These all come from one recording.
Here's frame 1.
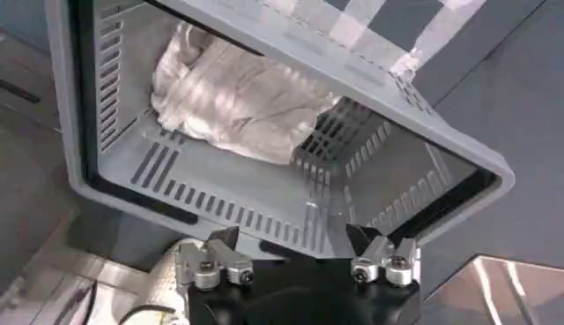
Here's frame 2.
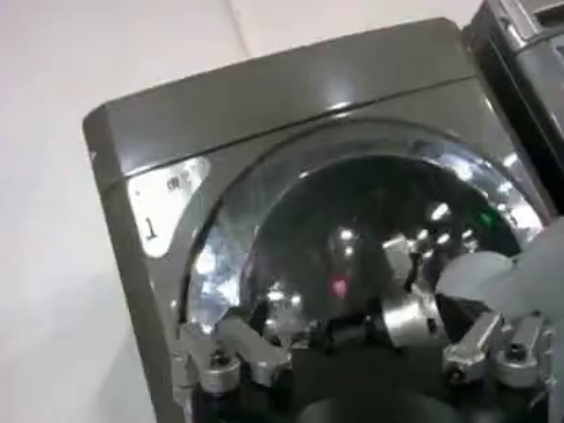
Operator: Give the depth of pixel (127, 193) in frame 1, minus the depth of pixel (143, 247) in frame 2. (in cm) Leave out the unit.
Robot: -27
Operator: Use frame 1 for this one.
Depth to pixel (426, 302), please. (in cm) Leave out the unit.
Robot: 105
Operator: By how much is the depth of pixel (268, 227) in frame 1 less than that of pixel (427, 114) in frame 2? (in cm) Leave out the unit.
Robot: 27
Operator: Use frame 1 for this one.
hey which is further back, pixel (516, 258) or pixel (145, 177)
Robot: pixel (516, 258)
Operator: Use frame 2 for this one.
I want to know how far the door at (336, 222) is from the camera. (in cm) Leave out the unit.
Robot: 71
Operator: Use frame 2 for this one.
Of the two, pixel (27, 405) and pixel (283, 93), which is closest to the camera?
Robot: pixel (283, 93)
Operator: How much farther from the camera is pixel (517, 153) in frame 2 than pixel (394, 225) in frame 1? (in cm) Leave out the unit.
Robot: 31
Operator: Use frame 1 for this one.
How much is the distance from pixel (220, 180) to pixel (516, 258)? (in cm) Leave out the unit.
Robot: 89
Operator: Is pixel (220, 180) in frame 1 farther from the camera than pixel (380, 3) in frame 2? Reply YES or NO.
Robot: NO
